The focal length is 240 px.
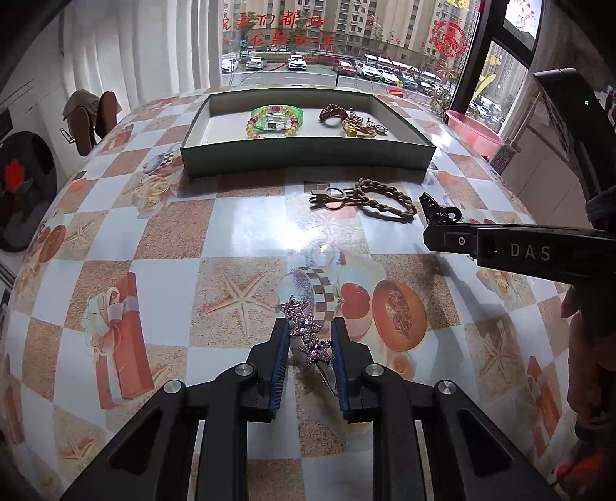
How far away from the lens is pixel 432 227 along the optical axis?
0.152 metres

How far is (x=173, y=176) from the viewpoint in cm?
21.3

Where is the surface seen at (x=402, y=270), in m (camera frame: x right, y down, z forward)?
(0.070, 0.005, 0.172)

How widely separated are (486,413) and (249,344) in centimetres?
17.3

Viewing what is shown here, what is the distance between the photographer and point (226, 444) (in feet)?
0.152

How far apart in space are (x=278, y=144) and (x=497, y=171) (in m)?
1.657

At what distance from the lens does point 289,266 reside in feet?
0.541

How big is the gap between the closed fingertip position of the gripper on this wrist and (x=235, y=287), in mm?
56

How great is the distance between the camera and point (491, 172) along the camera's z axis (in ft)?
0.958

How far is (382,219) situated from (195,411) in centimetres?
19.4

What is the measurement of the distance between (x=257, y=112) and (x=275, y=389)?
30.4cm

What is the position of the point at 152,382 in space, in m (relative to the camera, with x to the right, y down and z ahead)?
(-0.095, 0.071, 0.107)

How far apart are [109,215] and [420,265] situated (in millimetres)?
297

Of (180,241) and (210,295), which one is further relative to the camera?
(180,241)

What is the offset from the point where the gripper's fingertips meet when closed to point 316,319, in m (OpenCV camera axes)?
(0.004, -0.001, 0.014)

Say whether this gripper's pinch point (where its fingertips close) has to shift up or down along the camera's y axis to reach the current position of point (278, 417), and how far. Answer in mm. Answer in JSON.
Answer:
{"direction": "down", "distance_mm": 48}

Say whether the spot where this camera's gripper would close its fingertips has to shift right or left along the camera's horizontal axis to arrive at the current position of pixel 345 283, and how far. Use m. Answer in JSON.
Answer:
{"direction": "right", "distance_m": 0.024}

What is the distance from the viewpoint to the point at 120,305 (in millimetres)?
130

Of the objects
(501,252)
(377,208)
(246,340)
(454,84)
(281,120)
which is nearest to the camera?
(501,252)

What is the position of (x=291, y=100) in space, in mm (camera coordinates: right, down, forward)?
(-32, -274, 331)

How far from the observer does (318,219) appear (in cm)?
19.2

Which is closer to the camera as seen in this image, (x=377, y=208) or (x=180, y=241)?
(x=180, y=241)

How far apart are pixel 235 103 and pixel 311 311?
0.357 m

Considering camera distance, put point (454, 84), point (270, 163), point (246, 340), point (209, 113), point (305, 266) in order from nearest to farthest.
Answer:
1. point (246, 340)
2. point (305, 266)
3. point (270, 163)
4. point (209, 113)
5. point (454, 84)

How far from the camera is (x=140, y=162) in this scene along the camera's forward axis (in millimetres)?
230

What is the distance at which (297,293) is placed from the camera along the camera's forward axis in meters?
0.154

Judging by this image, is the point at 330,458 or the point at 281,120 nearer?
the point at 330,458
